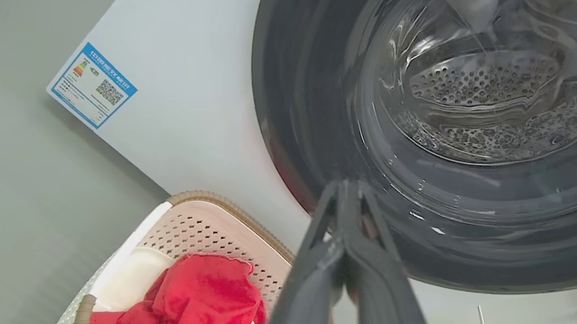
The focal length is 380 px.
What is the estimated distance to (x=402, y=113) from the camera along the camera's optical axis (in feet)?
1.366

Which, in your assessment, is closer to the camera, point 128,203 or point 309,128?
point 309,128

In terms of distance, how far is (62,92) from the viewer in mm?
515

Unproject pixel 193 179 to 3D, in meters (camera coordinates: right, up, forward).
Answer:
(-0.126, -0.024, 0.533)

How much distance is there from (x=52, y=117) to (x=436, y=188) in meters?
0.503

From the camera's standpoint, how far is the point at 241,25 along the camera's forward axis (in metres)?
0.387

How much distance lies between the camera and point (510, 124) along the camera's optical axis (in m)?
0.394

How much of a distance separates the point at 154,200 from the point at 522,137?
0.502 m

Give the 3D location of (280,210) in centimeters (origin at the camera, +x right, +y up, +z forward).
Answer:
(-1.0, -6.5, 51.1)

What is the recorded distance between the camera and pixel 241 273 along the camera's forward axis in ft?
1.720

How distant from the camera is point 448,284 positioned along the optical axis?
0.475m

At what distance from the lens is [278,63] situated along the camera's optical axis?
1.229 ft

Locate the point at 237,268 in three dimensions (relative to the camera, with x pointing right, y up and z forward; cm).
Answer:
(-6.8, -14.3, 51.9)

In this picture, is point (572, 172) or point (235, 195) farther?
point (235, 195)

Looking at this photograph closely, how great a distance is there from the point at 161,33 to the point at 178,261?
0.949 ft

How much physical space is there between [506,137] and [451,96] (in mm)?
80

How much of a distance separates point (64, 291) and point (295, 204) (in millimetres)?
281

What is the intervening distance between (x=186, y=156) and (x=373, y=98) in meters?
0.251

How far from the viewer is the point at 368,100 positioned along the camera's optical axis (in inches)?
15.93

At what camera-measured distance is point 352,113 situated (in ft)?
1.340
